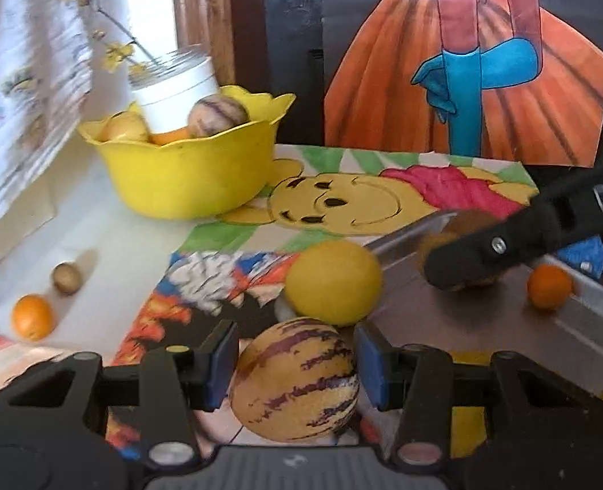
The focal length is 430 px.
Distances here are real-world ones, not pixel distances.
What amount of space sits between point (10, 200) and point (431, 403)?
338 mm

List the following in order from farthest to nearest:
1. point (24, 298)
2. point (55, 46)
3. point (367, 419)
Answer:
point (55, 46), point (24, 298), point (367, 419)

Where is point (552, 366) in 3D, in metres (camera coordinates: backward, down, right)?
(-0.225, 0.078, 0.157)

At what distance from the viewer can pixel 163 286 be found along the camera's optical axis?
0.322m

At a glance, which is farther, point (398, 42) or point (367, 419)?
point (398, 42)

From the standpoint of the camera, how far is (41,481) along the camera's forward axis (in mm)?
46

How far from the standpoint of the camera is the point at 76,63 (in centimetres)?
35.0

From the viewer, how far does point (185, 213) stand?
1.275 feet

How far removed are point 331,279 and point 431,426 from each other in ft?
0.626

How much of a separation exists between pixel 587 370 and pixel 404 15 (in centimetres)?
64.2

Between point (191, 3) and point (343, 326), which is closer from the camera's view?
point (343, 326)

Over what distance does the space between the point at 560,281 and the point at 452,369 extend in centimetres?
21.9

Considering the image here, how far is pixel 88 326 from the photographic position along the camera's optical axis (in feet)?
0.920

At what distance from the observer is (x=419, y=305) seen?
0.951 ft

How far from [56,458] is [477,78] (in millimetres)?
807

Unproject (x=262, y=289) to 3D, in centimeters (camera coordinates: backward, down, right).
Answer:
(-32.0, 3.3, -3.0)

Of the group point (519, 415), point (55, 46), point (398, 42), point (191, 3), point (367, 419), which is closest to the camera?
point (519, 415)

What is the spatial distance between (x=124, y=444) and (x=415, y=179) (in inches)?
16.03

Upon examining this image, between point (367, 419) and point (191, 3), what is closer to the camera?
point (367, 419)

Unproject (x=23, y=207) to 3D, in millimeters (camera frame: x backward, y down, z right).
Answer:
(-332, -32, -258)

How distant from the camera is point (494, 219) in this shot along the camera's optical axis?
0.290 metres

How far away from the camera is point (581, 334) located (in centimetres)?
24.1

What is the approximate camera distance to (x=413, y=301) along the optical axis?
0.967 feet
